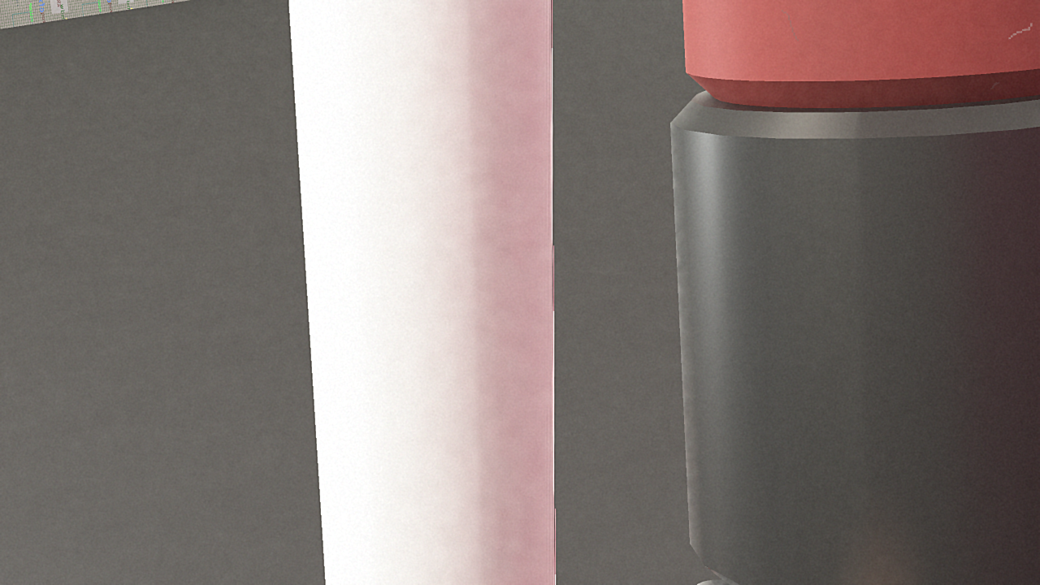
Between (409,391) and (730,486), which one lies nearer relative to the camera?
(730,486)

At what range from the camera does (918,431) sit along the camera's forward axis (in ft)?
0.611

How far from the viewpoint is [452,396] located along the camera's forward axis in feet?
1.514

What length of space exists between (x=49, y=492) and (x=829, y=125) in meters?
1.143

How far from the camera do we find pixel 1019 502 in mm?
188

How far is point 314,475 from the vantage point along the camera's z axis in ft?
4.151

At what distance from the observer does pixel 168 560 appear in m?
1.127

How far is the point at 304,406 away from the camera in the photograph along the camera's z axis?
142.6cm

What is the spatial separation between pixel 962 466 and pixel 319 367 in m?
0.307

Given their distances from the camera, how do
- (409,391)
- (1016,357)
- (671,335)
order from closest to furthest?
1. (1016,357)
2. (409,391)
3. (671,335)

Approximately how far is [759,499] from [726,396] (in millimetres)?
11

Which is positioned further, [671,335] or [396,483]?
[671,335]

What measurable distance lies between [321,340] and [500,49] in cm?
9.1

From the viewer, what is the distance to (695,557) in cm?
108.2

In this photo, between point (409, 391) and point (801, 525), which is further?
point (409, 391)

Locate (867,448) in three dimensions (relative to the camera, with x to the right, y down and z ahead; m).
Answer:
(0.035, 0.016, 0.188)

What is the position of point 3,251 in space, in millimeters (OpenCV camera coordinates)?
(-573, -46, 2083)

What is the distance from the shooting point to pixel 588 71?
339.2 cm

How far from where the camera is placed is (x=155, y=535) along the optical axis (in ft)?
3.843

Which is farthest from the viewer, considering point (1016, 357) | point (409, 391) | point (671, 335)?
point (671, 335)

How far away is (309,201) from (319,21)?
0.049m

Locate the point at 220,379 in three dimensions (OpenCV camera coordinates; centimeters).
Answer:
(-24.1, 7.0, 151.4)

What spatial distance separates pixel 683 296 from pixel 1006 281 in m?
0.037
